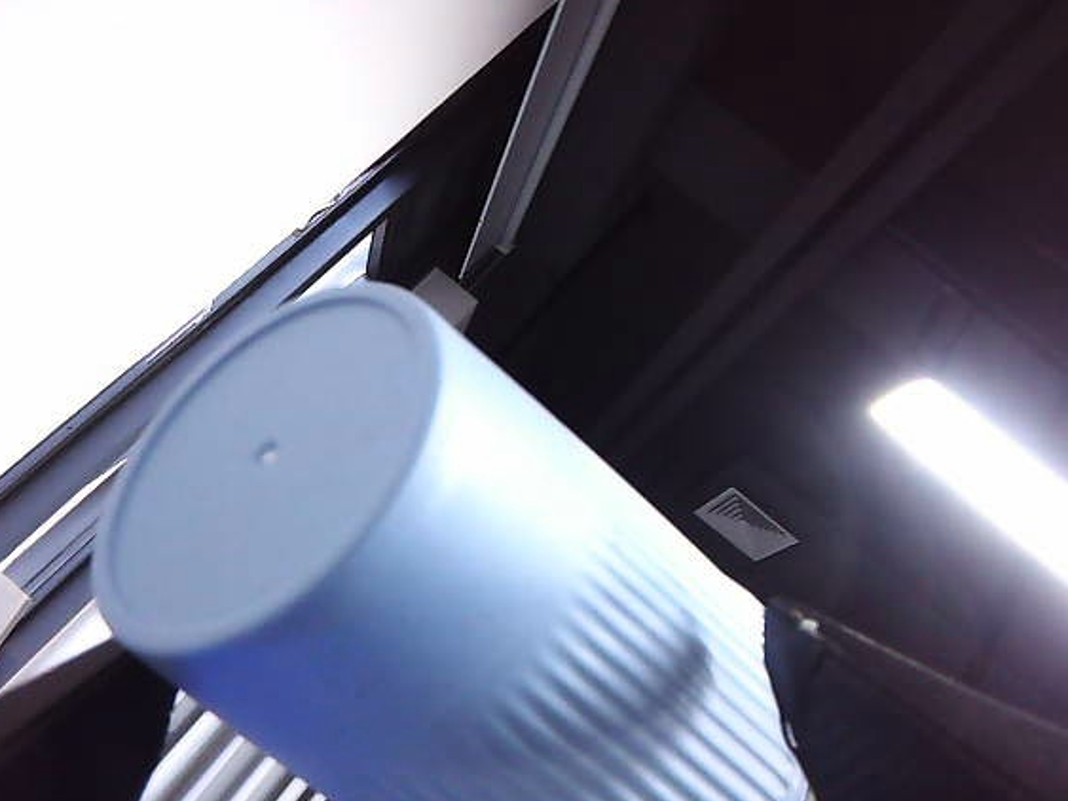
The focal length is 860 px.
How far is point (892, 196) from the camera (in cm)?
214.3
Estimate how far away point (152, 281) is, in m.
1.360
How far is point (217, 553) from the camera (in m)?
0.104
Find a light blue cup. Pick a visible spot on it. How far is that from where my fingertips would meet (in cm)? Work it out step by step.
Where the fingertips would meet: pixel (474, 631), depth ≈ 13.3 cm
Light blue cup: pixel (361, 545), depth ≈ 9.6 cm
Ahead = object depth − fingertip depth = 9.6 − 13.3 = -3.7 cm
Right of the fingertips ≈ -1.3 cm
Down from the fingertips ≈ -1.7 cm
Straight-line distance = √(ahead² + right² + down²) = √((-3.7)² + (-1.3)² + (-1.7)²) = 4.3 cm
